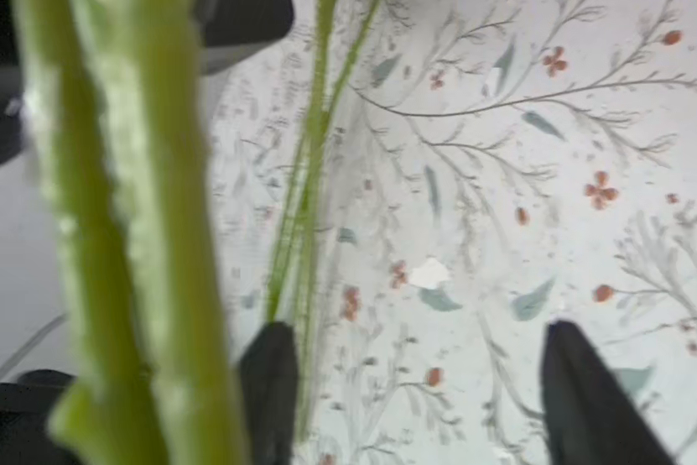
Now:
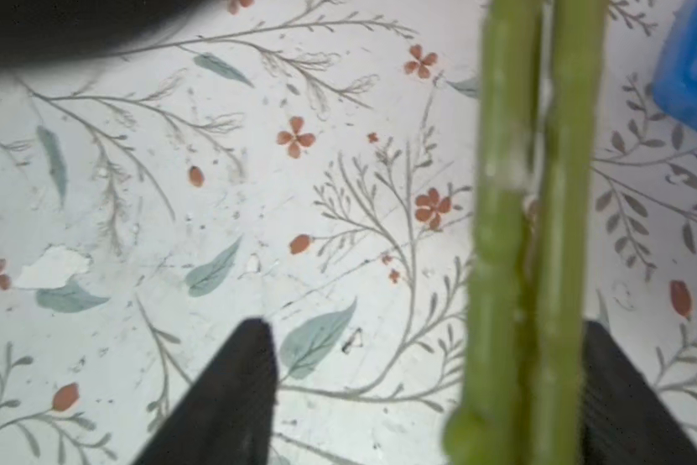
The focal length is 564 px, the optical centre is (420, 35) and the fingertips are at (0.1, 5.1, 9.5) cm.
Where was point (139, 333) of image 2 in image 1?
[479, 341]
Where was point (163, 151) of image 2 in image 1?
[499, 192]
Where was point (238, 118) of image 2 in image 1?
[554, 169]
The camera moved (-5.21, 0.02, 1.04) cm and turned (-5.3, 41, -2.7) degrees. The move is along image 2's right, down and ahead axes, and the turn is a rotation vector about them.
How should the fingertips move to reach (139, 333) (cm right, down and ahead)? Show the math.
In image 1: (479, 341)
Lens distortion: small
Without the rotation = (479, 341) rotated by (5.3, -41, 2.7) degrees = (15, 325)
Parallax in x = 15 - 139 = -124 px
Pixels from centre = 15 - 420 = -405 px
Depth = (focal length * move right - pixels from centre * move ahead) / parallax = (564 * (-5.21) - (-405) * 1.04) / (-124) = (-2938.44 - (-421.2)) / (-124) = -2517.24 / (-124) = 20.3 cm
Right of the camera ~ -10.1 cm
Down from the camera ~ 10.0 cm
From the fingertips = (right, down, depth) - fingertips = (-10.1, 10.0, 20.3) - (0.1, 5.1, 9.5) = (-10.2, 4.9, 10.8) cm
Between the fingers? no
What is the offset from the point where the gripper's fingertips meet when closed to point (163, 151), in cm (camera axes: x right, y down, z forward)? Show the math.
In image 1: (499, 192)
Lens distortion: small
Without the rotation = (499, 192) rotated by (5.3, -41, 2.7) degrees = (48, 151)
Parallax in x = 48 - 163 = -115 px
Pixels from centre = 48 - 420 = -372 px
Depth = (focal length * move right - pixels from centre * move ahead) / parallax = (564 * (-5.21) - (-372) * 1.04) / (-115) = (-2938.44 - (-386.88)) / (-115) = -2551.56 / (-115) = 22.2 cm
Right of the camera ~ -10.2 cm
Down from the camera ~ 4.3 cm
From the fingertips = (right, down, depth) - fingertips = (-10.2, 4.3, 22.2) - (0.1, 5.1, 9.5) = (-10.3, -0.8, 12.7) cm
Between the fingers? no
